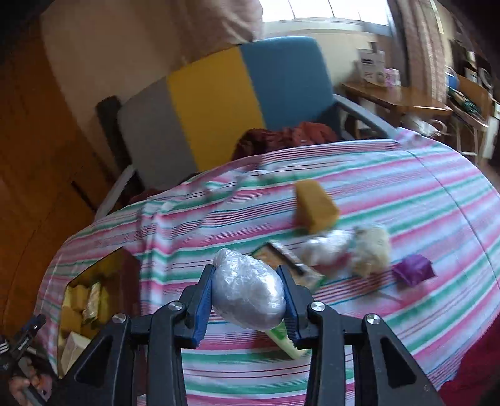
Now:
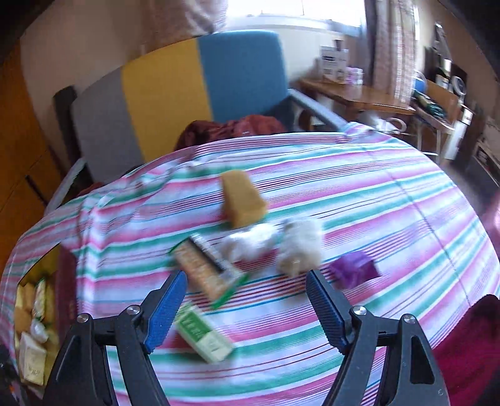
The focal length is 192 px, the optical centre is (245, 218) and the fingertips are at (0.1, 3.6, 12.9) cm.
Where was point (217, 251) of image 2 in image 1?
[295, 255]
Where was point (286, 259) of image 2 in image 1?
[359, 262]
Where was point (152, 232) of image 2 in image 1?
[226, 238]
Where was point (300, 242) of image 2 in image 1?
[371, 247]
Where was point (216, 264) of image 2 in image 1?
[297, 267]
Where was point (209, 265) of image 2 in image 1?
[290, 268]
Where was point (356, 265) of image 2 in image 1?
[416, 267]
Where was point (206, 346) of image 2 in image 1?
[290, 343]
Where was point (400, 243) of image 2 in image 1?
[450, 247]
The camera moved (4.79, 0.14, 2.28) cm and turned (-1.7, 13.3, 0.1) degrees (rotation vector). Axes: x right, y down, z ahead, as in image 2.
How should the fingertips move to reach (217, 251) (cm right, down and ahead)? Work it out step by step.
Same point in image 1: (295, 255)
Lens distortion: too large to triangulate
Depth by eye ≈ 25.0 cm
Right of the camera ≈ -3.8 cm
Down from the camera ≈ 4.4 cm
Offset = (right, down, depth) - fingertips = (-3.8, 4.4, 25.0) - (0.1, 3.6, 12.9) = (-3.9, 0.8, 12.1) cm
Between the fingers? no
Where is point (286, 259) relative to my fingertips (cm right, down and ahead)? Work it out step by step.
Same point in image 1: (359, 262)
Lens distortion: too large to triangulate
Depth by eye ≈ 21.6 cm
Right of the camera ≈ 4.7 cm
Down from the camera ≈ 4.9 cm
Offset = (right, down, depth) - fingertips = (4.7, 4.9, 21.6) - (0.1, 3.6, 12.9) = (4.6, 1.3, 8.7) cm
Between the fingers? no
